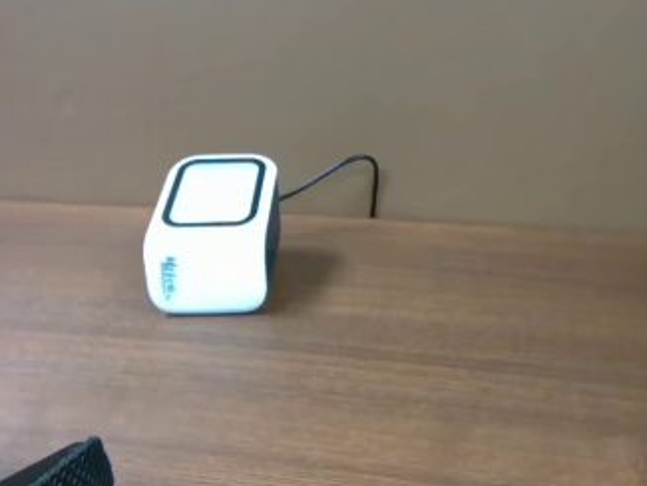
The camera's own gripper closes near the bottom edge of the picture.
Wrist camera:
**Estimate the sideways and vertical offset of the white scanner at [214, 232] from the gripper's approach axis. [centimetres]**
left: 15.4 centimetres; down: 12.0 centimetres

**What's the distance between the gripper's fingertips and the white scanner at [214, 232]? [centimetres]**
40.9 centimetres

